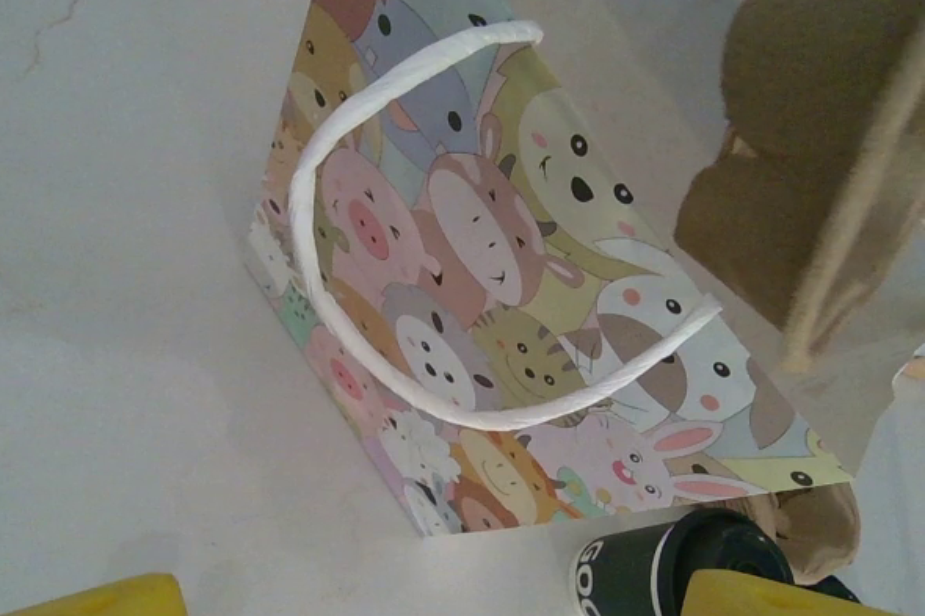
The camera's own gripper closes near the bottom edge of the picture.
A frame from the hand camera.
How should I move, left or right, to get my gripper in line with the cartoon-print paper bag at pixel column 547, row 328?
right
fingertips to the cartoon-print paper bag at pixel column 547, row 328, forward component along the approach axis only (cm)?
11.7
